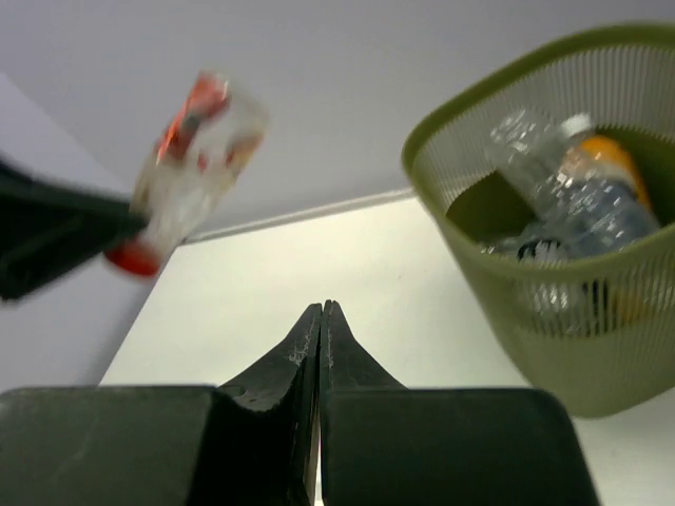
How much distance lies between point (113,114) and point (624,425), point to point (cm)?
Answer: 98.7 cm
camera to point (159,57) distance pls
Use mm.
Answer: 726 mm
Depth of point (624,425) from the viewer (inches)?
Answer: 16.6 in
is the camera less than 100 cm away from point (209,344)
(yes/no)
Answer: yes
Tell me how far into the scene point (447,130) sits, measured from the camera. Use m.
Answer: 0.402 m
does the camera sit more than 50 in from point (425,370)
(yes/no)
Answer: no
